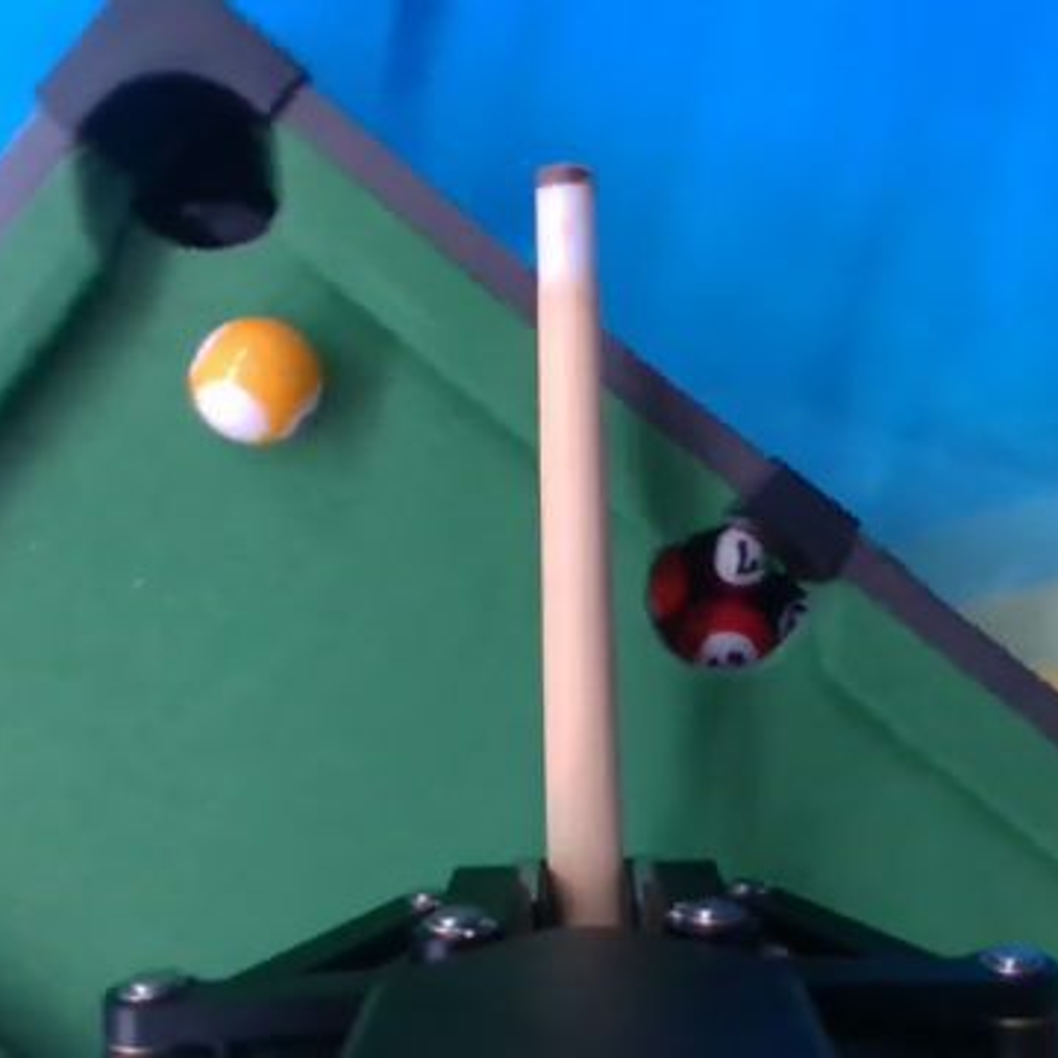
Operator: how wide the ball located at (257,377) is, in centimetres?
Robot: 2.4 cm
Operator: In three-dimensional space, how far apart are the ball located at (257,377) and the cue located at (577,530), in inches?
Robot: 4.0 in
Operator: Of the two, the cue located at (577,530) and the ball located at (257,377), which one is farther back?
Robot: the ball
